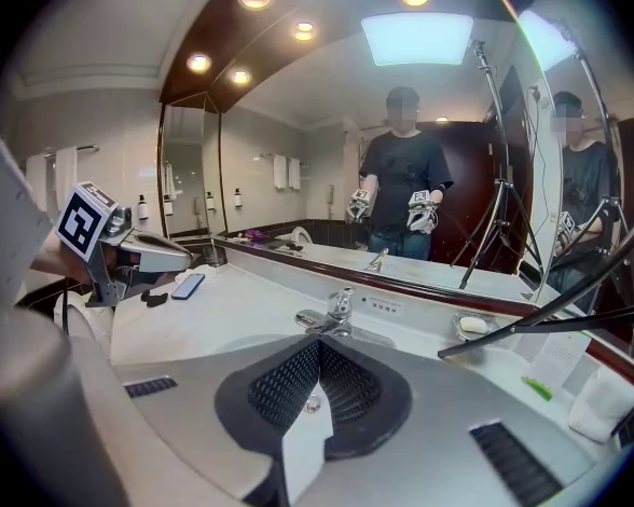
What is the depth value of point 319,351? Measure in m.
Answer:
0.093 meters.
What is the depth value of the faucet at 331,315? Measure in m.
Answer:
0.340 meters.
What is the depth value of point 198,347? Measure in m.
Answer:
0.318 meters.
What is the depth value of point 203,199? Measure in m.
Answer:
1.183 meters.
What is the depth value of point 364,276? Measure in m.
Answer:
0.402 meters.
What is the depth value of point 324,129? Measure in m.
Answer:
1.690 meters.
